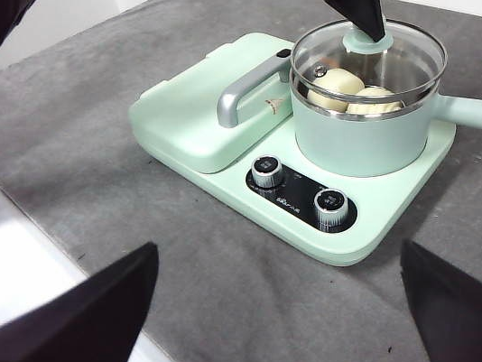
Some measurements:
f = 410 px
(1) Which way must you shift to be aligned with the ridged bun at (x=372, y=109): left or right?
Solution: right
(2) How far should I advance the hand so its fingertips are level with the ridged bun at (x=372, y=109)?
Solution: 27.5 cm
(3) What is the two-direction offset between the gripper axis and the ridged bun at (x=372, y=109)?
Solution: 8.9 cm to the right, then 2.7 cm down
